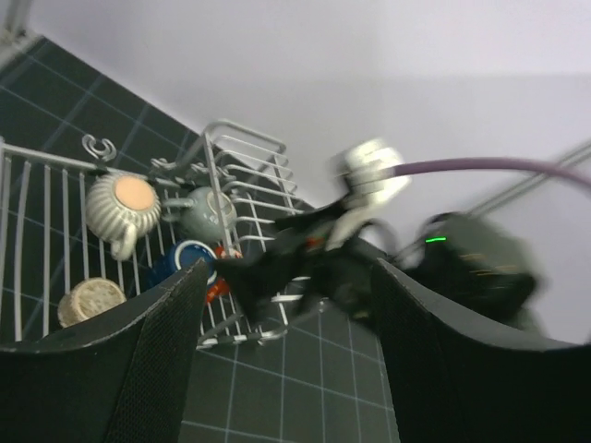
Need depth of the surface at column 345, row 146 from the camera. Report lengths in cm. Around 94.5 cm.
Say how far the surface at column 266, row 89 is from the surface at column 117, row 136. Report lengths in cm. Around 33.5 cm.
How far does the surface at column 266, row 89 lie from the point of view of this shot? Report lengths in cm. Around 82.9 cm.
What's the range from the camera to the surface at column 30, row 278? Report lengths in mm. Around 486 mm.
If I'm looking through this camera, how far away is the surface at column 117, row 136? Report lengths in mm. Around 717 mm.
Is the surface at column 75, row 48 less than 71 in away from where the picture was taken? Yes.
